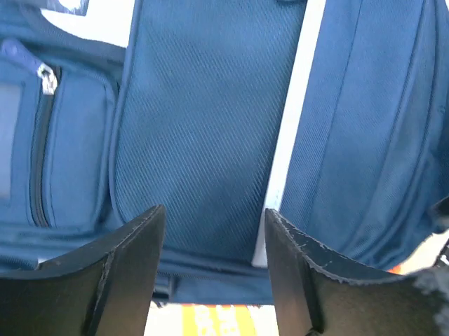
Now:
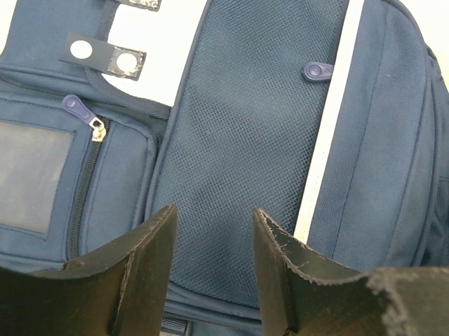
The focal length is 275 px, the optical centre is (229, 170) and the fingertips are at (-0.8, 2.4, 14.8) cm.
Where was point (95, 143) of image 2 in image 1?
[47, 95]
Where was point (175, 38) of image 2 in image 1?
out of view
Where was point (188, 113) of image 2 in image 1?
[145, 52]
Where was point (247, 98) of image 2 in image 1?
[211, 28]
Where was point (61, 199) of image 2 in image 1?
[18, 159]
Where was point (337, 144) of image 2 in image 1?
[316, 76]
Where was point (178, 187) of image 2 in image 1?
[142, 139]
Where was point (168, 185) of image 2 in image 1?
[130, 137]
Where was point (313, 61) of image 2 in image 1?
out of view
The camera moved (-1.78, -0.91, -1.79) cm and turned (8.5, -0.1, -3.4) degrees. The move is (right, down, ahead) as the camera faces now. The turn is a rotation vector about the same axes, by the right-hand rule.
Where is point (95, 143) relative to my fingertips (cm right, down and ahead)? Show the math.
Match in image 1: (47, 95)
Lens distortion: small
With the camera's turn undone = (47, 95) rotated by (-8.5, 0.1, 3.4) degrees = (57, 127)
Shift in x = 57 - 95 = -38 px
Pixels from centre = 57 - 229 = -172 px
Depth = (focal length · move right - pixels from centre · move ahead) / shift = (275 · (-1.78) - (-172) · (-1.79)) / (-38) = (-489.5 - 307.88) / (-38) = -797.38 / (-38) = 21.0 cm
Right of the camera = (x - centre x) · depth / focal length = (95 - 229) · 21.0 / 275 = -10.2 cm
Down from the camera = (y - centre y) · depth / focal length = (143 - 170) · 21.0 / 275 = -2.1 cm
Offset = (right, down, depth) - fingertips = (-10.2, -2.1, 21.0) - (-0.8, 2.4, 14.8) = (-9.4, -4.5, 6.2) cm
Between the fingers? no
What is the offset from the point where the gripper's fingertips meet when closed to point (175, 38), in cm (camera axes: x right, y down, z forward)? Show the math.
Match in image 1: out of view, so can't triangulate
Depth ≈ 20.3 cm
Right of the camera ≈ -4.0 cm
Down from the camera ≈ -9.9 cm
Offset = (right, down, depth) - fingertips = (-4.0, -9.9, 20.3) - (-0.8, 2.4, 14.8) = (-3.2, -12.3, 5.5) cm
Between the fingers? no
